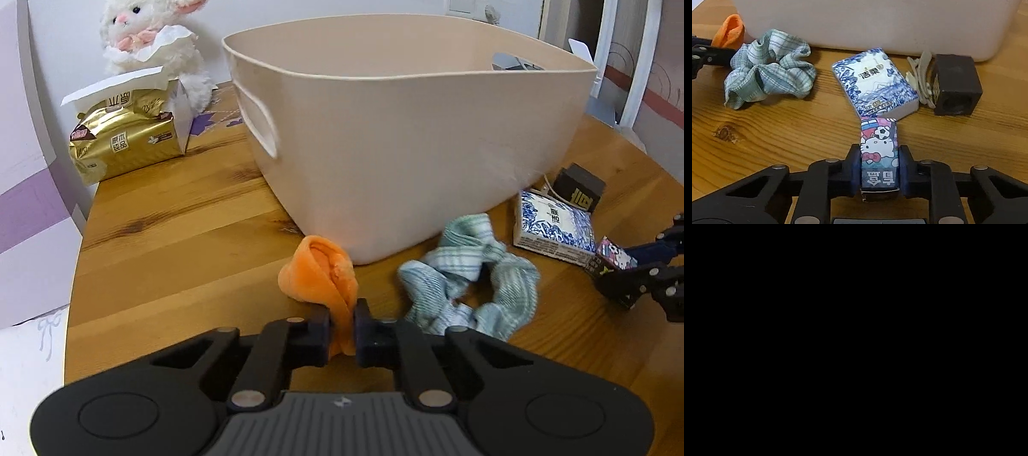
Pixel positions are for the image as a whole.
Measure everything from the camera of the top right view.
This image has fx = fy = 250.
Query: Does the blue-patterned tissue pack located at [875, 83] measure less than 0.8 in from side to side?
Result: no
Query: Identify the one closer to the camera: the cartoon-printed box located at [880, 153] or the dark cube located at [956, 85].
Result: the cartoon-printed box
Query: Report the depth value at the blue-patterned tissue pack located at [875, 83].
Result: approx. 7.3 in
